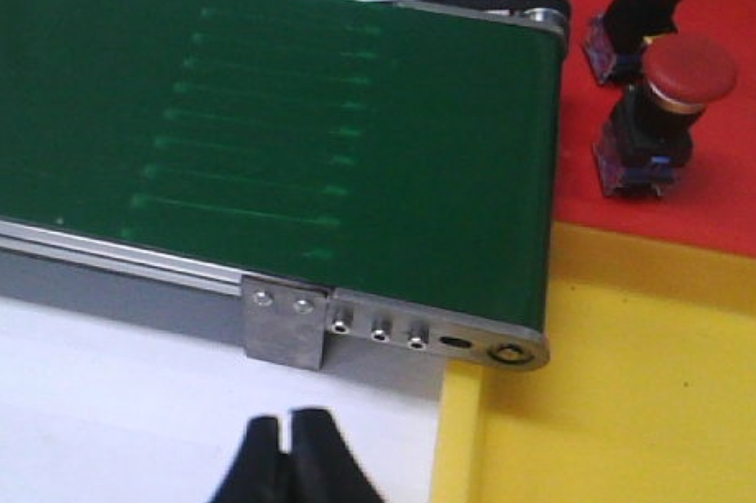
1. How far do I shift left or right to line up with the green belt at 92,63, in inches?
That's 3.4 inches left.
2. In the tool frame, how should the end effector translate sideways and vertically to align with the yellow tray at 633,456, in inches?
It's 5.5 inches right and 4.8 inches down.
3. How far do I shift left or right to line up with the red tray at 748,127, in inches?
That's 9.3 inches right.
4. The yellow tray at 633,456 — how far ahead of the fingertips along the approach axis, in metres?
About 0.187 metres.
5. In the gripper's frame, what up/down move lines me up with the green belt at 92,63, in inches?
Go 1.0 inches up.
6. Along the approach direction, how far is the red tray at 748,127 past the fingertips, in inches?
Looks like 12.8 inches.
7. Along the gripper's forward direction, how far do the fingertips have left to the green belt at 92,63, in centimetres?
25.6 centimetres from the fingertips.
